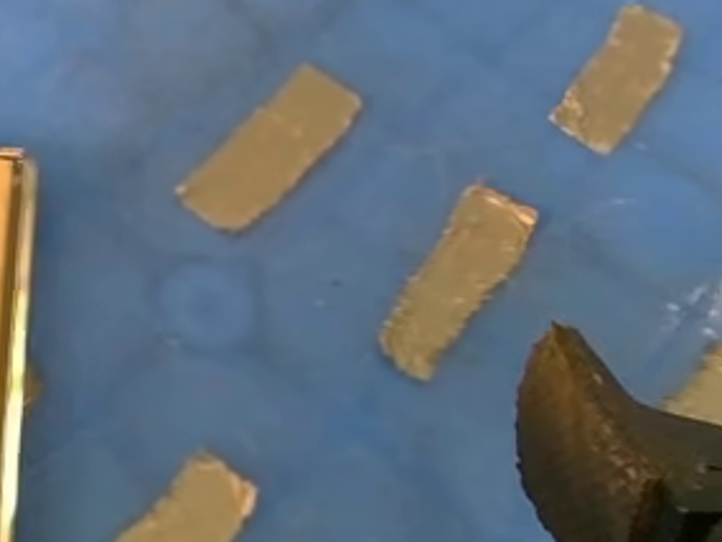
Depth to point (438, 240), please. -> Maybe 20.8 cm.
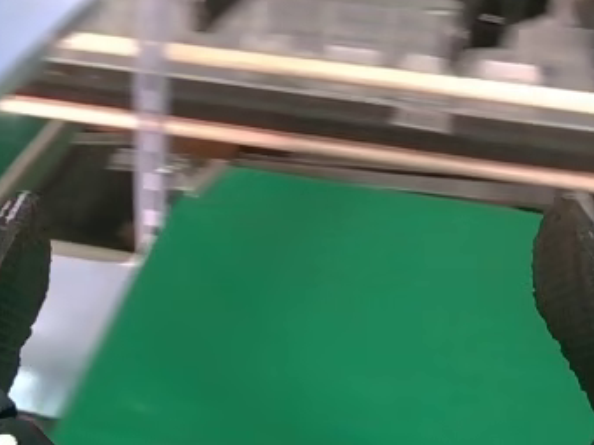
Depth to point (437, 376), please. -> Maybe 62.4 cm.
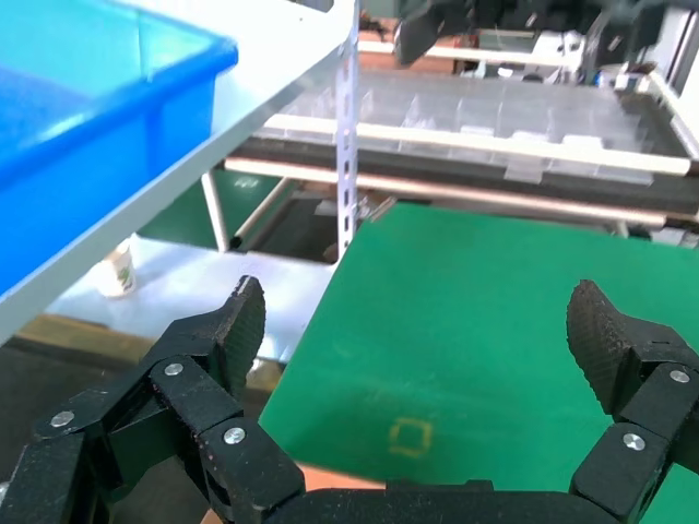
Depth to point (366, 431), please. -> Maybe 45.7 cm.
